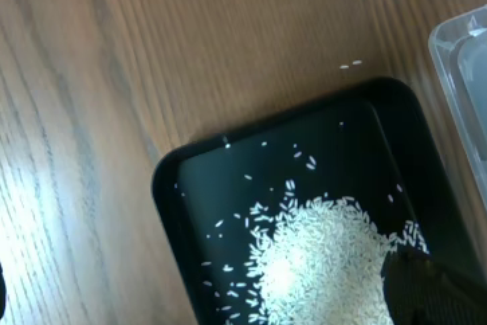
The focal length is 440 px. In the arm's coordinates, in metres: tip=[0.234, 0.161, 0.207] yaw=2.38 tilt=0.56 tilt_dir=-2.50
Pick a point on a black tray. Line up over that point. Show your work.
Black tray: pixel (358, 129)
Spot straight below the gripper: (156, 193)
Error right in the image ≈ 0.149 m
Error up in the image ≈ 0.047 m
Image right, in the arm's axes = (cos(yaw), sin(yaw)) = (cos(2.38), sin(2.38)) = (-0.724, 0.690)
Image up, in the arm's axes = (-sin(yaw), cos(yaw)) = (-0.690, -0.724)
Move = error right * image right + error up * image up = 0.149 * (-0.724, 0.690) + 0.047 * (-0.690, -0.724) = (-0.140, 0.069) m
Goal = tip + move = (0.234, 0.161) + (-0.140, 0.069) = (0.094, 0.230) m
Distance to move = sqrt((-0.140)^2 + 0.069^2) = 0.156 m
Already lined up (within 0.02 m)? 0.156 >= 0.02, so no
